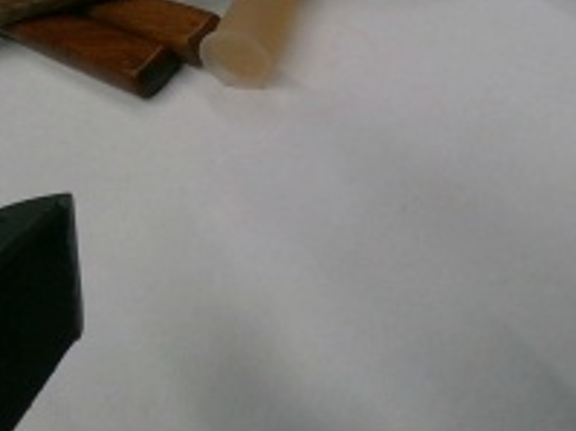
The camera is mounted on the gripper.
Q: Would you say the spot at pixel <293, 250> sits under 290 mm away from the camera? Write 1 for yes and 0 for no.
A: 1
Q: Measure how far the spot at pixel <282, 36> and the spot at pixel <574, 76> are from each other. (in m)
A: 0.080 m.
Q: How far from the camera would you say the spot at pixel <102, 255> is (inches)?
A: 6.1 in.
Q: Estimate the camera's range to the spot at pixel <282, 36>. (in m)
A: 0.178 m.
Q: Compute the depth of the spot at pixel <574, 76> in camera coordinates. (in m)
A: 0.158 m.
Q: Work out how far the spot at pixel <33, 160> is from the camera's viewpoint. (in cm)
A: 17.7 cm.
